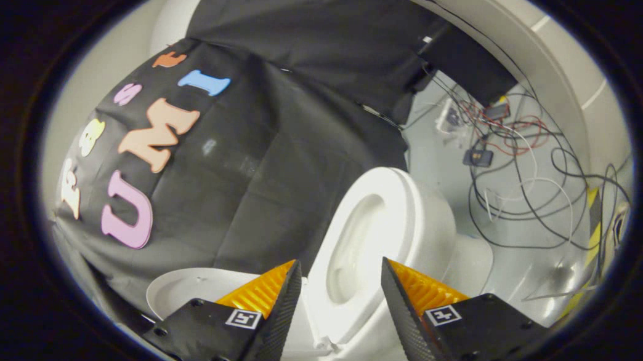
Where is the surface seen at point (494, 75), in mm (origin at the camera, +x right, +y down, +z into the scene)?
(553, -415, 383)

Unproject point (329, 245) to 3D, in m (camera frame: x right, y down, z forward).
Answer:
(0.018, 0.187, 0.486)

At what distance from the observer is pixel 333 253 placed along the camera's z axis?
46.5 cm

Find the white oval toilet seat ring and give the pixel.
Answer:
(370, 245)

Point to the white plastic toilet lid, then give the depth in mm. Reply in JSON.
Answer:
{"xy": [190, 288], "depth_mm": 353}

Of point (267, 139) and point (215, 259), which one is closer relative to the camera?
point (215, 259)

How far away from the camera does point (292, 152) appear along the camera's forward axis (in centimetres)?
86.8

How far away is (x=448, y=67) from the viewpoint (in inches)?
17.89

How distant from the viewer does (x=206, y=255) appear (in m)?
0.607

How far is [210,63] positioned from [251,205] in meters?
0.949

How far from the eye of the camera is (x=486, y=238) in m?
0.429

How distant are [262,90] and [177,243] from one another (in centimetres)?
89.1

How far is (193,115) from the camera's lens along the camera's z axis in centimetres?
71.9

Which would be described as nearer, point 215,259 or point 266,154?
point 215,259

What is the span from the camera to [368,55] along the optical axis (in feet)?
2.898

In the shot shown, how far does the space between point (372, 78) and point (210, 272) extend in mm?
1265

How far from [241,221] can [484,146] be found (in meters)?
0.955

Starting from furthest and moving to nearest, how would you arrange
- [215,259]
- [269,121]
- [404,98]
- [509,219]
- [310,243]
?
[404,98]
[269,121]
[310,243]
[215,259]
[509,219]

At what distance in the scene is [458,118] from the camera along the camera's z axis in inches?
26.76
